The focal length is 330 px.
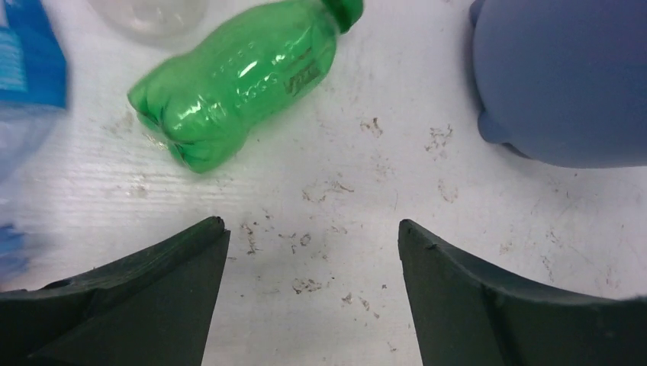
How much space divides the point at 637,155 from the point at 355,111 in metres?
0.205

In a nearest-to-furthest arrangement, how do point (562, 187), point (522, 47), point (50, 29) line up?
point (50, 29) < point (522, 47) < point (562, 187)

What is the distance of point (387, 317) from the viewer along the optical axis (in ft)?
0.848

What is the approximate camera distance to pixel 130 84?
0.198m

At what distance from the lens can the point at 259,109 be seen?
17.9cm

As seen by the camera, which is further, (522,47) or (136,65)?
(522,47)

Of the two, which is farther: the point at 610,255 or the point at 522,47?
the point at 610,255

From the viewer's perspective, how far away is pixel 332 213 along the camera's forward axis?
246 mm

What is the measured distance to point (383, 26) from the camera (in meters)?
0.278

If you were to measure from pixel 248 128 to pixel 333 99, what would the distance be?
0.301 ft

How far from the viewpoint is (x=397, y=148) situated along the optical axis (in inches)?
10.80

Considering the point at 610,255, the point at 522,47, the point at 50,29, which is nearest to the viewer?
the point at 50,29

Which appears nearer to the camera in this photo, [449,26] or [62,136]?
[62,136]

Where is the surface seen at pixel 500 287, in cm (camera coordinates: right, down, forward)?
(4.0, 2.2, 7.3)

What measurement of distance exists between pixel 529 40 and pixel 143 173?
28.0 cm

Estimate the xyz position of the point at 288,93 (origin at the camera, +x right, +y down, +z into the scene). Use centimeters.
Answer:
(-1.9, -5.3, 18.6)

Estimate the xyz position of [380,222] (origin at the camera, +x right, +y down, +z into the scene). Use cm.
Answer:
(4.6, 2.8, 26.2)

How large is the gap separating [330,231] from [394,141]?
0.093 meters

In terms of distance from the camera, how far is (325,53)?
19.5cm

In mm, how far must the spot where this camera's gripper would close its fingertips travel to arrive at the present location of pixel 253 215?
84

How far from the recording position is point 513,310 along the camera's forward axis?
2.32 inches

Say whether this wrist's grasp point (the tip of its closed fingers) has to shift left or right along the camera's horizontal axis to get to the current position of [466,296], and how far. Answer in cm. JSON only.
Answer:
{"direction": "right", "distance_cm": 4.0}

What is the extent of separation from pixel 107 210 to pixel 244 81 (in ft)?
0.361

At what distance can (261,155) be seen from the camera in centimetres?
22.8

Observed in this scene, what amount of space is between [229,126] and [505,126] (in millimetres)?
240

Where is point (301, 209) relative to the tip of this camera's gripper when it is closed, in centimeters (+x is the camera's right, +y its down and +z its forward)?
(-0.9, -0.1, 8.8)

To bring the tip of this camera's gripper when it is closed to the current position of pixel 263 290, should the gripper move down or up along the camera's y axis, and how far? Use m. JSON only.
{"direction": "down", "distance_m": 0.052}
